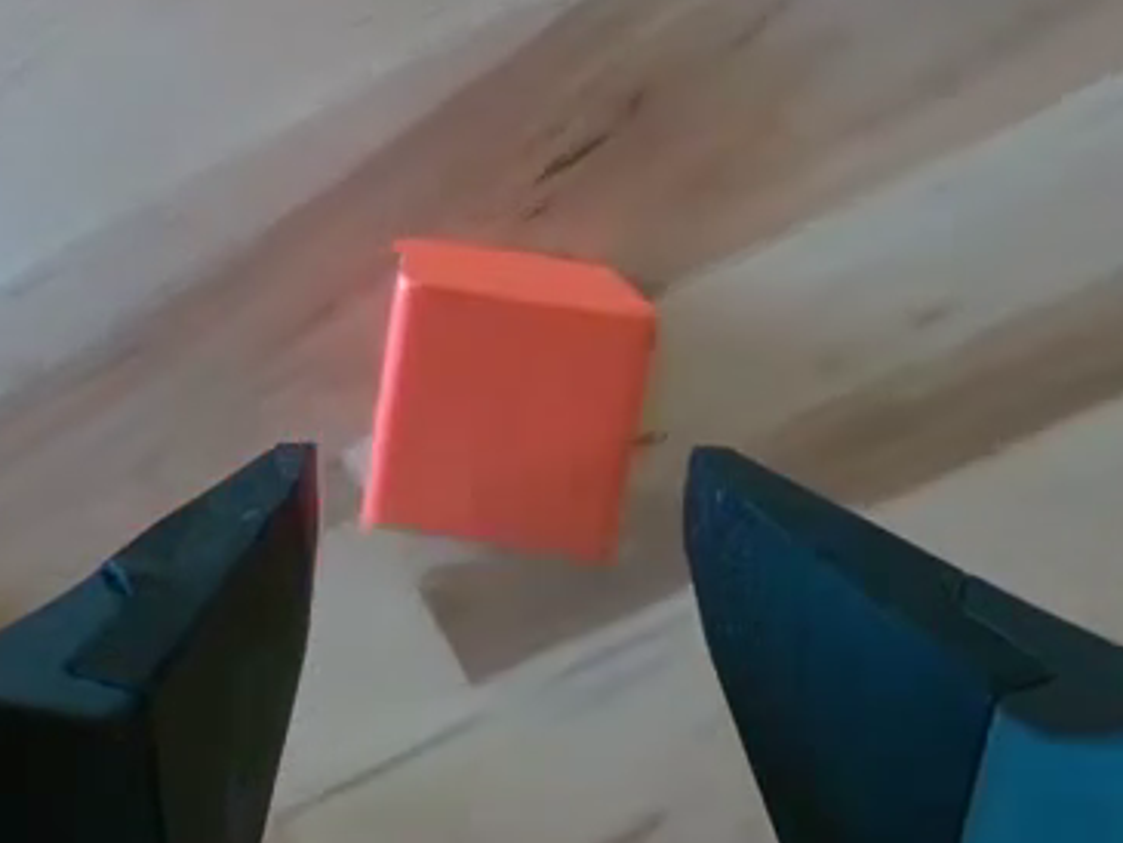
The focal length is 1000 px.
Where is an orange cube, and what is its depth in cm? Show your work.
Pixel: (521, 330)
Opposite edges: (383, 378), (638, 419)
Span in the image = sqrt((638 - 383)**2 + (419 - 378)**2) = 258 px
Physical span ~ 3.0 cm
Distance from the camera = focal length * physical span / span in the image = 1000 * 3.0 / 258 = 11.6 cm
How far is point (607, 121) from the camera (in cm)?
13.3
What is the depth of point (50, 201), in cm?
13.7
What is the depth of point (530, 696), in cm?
15.5
